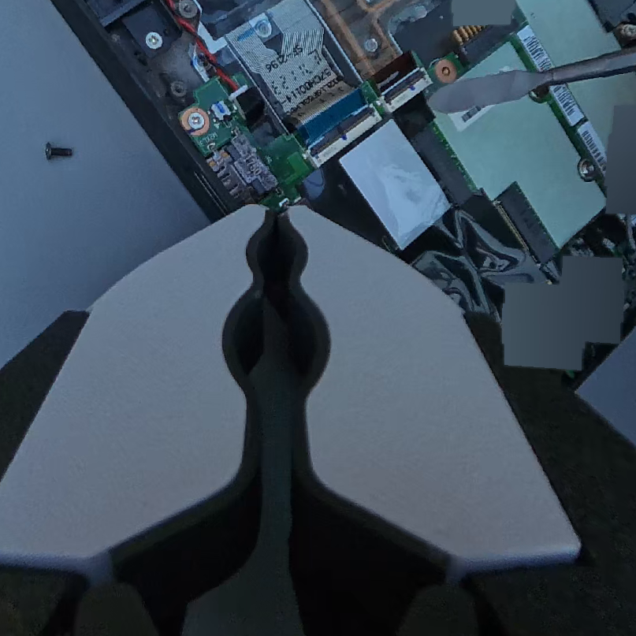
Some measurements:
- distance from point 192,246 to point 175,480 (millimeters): 48
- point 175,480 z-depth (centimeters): 7.1
